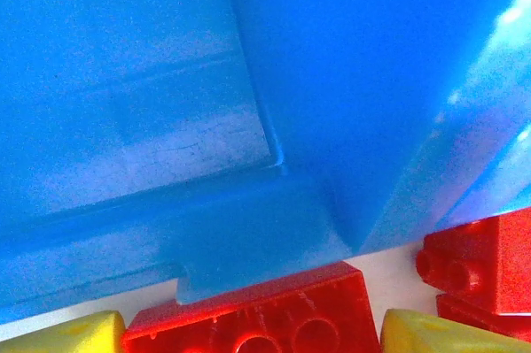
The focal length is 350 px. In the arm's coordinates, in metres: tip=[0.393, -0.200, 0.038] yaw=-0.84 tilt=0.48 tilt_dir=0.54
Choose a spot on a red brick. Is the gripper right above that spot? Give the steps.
Red brick: pixel (256, 341)
Where the gripper would land: (253, 328)
Error right in the image ~ 0.000 m
Error up in the image ~ 0.000 m
Image right, in the arm's axes = (cos(yaw), sin(yaw)) = (cos(-0.84), sin(-0.84)) = (0.667, -0.745)
Image up, in the arm's axes = (-sin(yaw), cos(yaw)) = (0.745, 0.667)
Move = error right * image right + error up * image up = 0.000 * (0.667, -0.745) + 0.000 * (0.745, 0.667) = (0.000, 0.000) m
New position = tip + move = (0.393, -0.200) + (0.000, 0.000) = (0.393, -0.200) m
Length of the move = sqrt(0.000**2 + 0.000**2) = 0.000 m
Lined up (within 0.02 m)? 0.000 < 0.02, so yes
